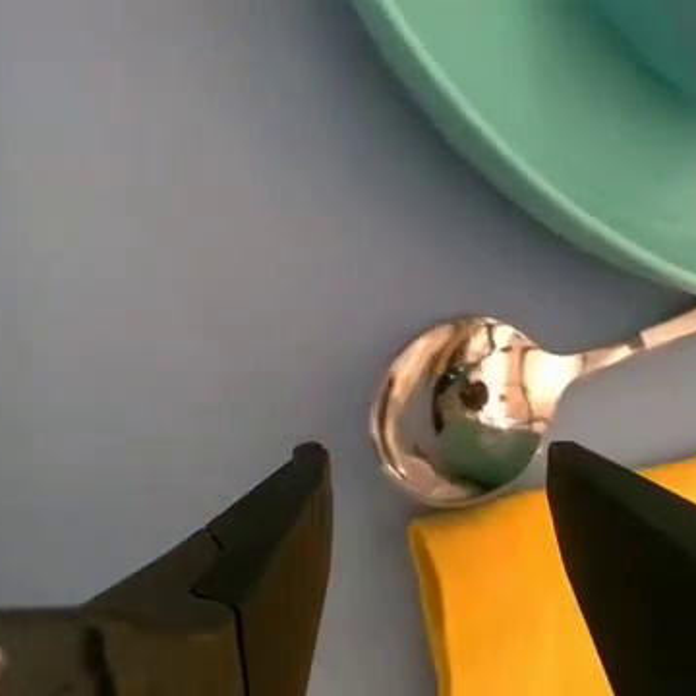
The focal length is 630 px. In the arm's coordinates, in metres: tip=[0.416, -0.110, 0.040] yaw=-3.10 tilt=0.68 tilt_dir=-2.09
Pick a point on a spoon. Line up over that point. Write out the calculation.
Spoon: at (468, 405)
Spot straight below the gripper: (353, 471)
Error right in the picture ≈ 0.023 m
Error up in the picture ≈ 0.014 m
Picture right, in the arm's axes = (cos(yaw), sin(yaw)) = (cos(-3.10), sin(-3.10)) = (-0.999, -0.042)
Picture up, in the arm's axes = (-sin(yaw), cos(yaw)) = (0.042, -0.999)
Move = error right * picture right + error up * picture up = 0.023 * (-0.999, -0.042) + 0.014 * (0.042, -0.999) = (-0.022, -0.015) m
Goal = tip + move = (0.416, -0.110) + (-0.022, -0.015) = (0.394, -0.125) m
Length of the move = sqrt((-0.022)^2 + (-0.015)^2) = 0.027 m
Lined up before moving (within 0.02 m)? 0.027 >= 0.02, so no
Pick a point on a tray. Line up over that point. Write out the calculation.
Tray: at (47, 290)
Spot straight below the gripper: (353, 471)
Error right in the picture ≈ -0.068 m
Error up in the picture ≈ 0.035 m
Picture right, in the arm's axes = (cos(yaw), sin(yaw)) = (cos(-3.10), sin(-3.10)) = (-0.999, -0.042)
Picture up, in the arm's axes = (-sin(yaw), cos(yaw)) = (0.042, -0.999)
Move = error right * picture right + error up * picture up = -0.068 * (-0.999, -0.042) + 0.035 * (0.042, -0.999) = (0.069, -0.032) m
Goal = tip + move = (0.416, -0.110) + (0.069, -0.032) = (0.485, -0.142) m
Length of the move = sqrt(0.069^2 + (-0.032)^2) = 0.076 m
Lined up before moving (within 0.02 m)? 0.076 >= 0.02, so no
